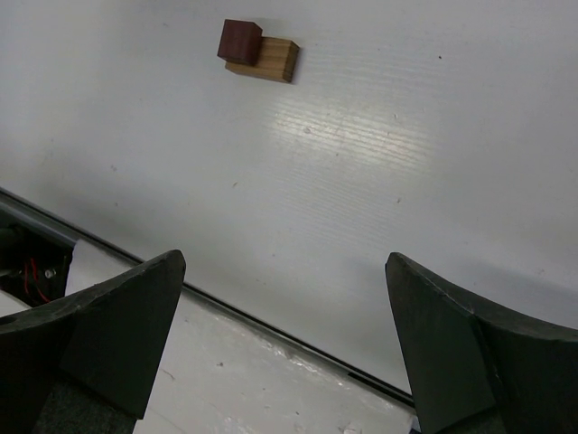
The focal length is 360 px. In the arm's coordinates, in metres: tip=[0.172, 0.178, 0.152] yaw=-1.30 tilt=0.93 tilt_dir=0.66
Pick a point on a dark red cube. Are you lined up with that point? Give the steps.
Dark red cube: at (239, 45)
Spot straight below the gripper: (372, 234)
Offset right in the image ≈ -0.099 m
Offset up in the image ≈ 0.148 m
Image right, in the arm's axes = (cos(yaw), sin(yaw)) = (cos(-1.30), sin(-1.30)) = (0.267, -0.964)
Image up, in the arm's axes = (-sin(yaw), cos(yaw)) = (0.964, 0.267)
Move = offset right * image right + offset up * image up = -0.099 * (0.267, -0.964) + 0.148 * (0.964, 0.267) = (0.116, 0.135) m
New position = tip + move = (0.172, 0.178) + (0.116, 0.135) = (0.288, 0.313) m
Distance to move = sqrt(0.116^2 + 0.135^2) = 0.178 m
Lined up (within 0.02 m)? 0.178 >= 0.02, so no
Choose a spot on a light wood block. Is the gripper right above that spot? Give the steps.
Light wood block: at (275, 63)
Spot straight below the gripper: (372, 234)
Offset right in the image ≈ -0.075 m
Offset up in the image ≈ 0.135 m
Image right, in the arm's axes = (cos(yaw), sin(yaw)) = (cos(-1.30), sin(-1.30)) = (0.267, -0.964)
Image up, in the arm's axes = (-sin(yaw), cos(yaw)) = (0.964, 0.267)
Move = offset right * image right + offset up * image up = -0.075 * (0.267, -0.964) + 0.135 * (0.964, 0.267) = (0.110, 0.108) m
New position = tip + move = (0.172, 0.178) + (0.110, 0.108) = (0.282, 0.286) m
Distance to move = sqrt(0.110^2 + 0.108^2) = 0.154 m
Lined up (within 0.02 m)? 0.154 >= 0.02, so no
